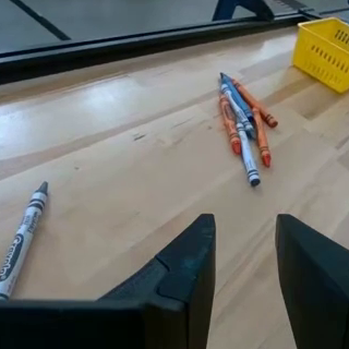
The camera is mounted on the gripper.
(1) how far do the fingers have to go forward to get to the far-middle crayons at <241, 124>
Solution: 24.4 cm
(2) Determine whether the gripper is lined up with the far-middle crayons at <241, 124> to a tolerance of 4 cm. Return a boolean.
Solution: True
